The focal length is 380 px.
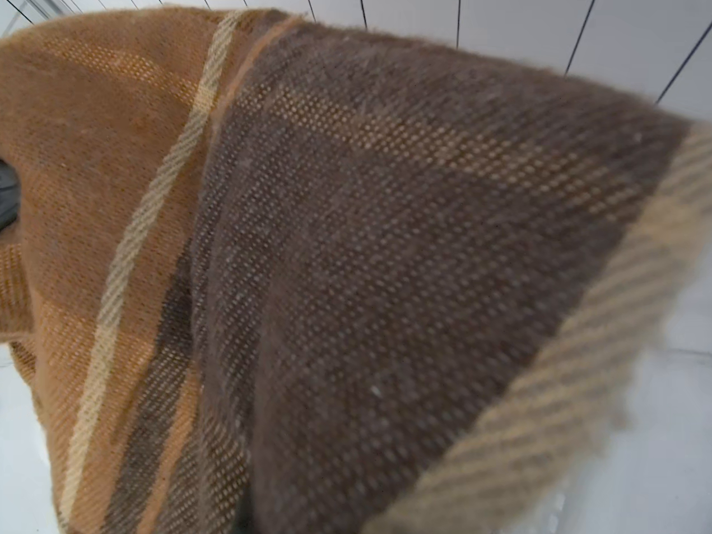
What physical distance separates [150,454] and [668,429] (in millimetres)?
316

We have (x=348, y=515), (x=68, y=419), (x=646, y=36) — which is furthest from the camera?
(x=646, y=36)

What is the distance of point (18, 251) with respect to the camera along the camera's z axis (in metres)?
0.121

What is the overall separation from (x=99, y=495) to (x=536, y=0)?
34.0 cm

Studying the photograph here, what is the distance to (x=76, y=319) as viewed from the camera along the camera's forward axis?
0.366ft

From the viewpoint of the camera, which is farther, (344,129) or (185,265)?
(185,265)

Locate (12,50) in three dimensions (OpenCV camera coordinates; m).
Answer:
(-0.125, -0.074, 0.117)

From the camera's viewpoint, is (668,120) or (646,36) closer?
(668,120)

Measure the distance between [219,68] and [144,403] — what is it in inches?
4.09

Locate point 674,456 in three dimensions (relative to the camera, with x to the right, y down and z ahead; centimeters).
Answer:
(19.8, 11.1, 27.7)

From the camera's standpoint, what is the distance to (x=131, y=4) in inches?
17.65

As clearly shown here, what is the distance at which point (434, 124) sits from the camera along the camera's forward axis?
0.070 m

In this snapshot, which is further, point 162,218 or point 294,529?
point 162,218

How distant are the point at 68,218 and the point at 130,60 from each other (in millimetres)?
55

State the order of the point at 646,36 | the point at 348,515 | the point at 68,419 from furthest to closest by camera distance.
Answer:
1. the point at 646,36
2. the point at 68,419
3. the point at 348,515

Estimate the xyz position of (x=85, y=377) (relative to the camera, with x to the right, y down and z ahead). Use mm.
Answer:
(-87, 33, 110)

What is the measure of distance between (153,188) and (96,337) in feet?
0.159

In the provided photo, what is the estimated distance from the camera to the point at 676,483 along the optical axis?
273 mm

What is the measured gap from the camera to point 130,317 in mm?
110

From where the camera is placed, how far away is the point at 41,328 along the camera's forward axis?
11.3 centimetres

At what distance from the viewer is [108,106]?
113 millimetres

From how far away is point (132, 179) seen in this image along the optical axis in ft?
0.362

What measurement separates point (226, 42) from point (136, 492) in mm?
138
